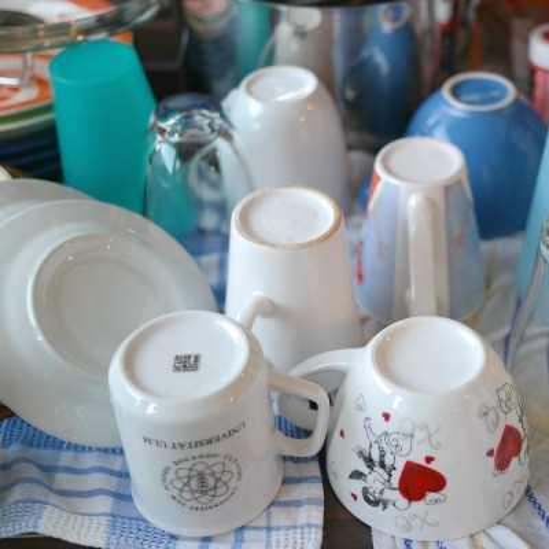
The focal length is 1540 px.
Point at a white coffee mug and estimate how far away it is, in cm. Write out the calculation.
Location: (426, 431)
Edges: (376, 335), (472, 533)
Size in the image = sqrt((472 - 376)^2 + (533 - 335)^2) = 220 px
True size: about 9.9 cm
Depth = focal length * true size / size in the image = 1540 * 9.9 / 220 = 69.3 cm
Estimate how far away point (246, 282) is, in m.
0.74
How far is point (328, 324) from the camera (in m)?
0.76
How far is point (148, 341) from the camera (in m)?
0.70
